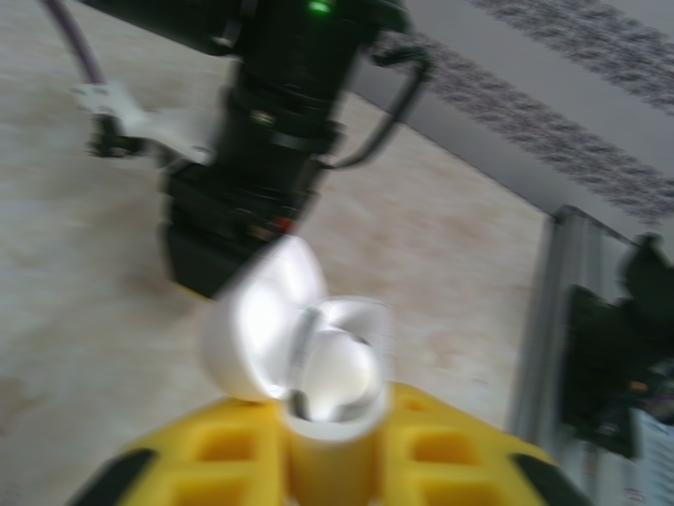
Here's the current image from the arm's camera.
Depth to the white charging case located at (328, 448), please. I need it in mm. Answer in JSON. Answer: {"answer_mm": 69}
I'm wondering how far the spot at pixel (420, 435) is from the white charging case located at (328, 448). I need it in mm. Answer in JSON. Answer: {"answer_mm": 15}
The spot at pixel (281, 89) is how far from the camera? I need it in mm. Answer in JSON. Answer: {"answer_mm": 190}
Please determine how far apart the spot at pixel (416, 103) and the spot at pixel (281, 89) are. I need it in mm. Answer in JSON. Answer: {"answer_mm": 557}
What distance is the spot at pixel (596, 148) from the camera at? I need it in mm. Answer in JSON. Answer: {"answer_mm": 596}
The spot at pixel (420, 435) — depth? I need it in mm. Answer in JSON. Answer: {"answer_mm": 67}
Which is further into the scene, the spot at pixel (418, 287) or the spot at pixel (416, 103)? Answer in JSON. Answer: {"answer": "spot at pixel (416, 103)"}
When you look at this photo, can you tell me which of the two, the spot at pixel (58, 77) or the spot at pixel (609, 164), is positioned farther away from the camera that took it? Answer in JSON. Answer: {"answer": "spot at pixel (609, 164)"}
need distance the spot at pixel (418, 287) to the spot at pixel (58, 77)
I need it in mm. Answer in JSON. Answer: {"answer_mm": 425}
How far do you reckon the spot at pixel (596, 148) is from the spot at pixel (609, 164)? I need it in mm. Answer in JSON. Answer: {"answer_mm": 32}
